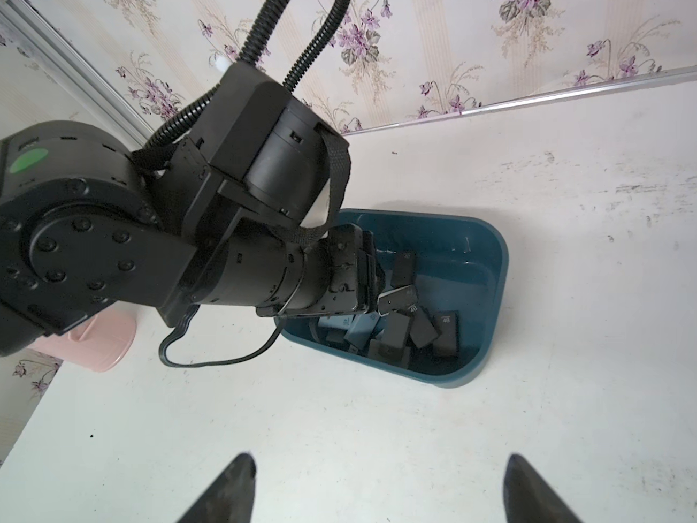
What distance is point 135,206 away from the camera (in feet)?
0.523

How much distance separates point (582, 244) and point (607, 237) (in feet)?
0.081

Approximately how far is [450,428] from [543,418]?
0.275 feet

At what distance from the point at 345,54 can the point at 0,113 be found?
577 mm

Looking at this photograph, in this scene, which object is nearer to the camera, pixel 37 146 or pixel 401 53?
pixel 37 146

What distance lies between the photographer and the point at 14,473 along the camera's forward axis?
557mm

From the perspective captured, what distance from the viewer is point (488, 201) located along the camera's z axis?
0.450m

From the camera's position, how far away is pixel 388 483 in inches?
13.23

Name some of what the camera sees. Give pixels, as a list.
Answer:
- box (495, 283)

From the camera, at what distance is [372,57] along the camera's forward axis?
0.562m

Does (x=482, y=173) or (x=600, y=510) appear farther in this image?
(x=482, y=173)

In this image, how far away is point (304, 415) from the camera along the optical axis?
1.336 feet

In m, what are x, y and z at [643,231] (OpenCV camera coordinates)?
(0.304, -0.029, 0.351)

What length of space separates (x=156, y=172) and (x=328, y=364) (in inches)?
11.67

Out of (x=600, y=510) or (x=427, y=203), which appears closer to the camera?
(x=600, y=510)

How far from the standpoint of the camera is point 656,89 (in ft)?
1.411

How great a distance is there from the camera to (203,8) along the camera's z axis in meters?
0.579

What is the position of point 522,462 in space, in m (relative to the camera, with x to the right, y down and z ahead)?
(0.045, 0.048, 0.089)
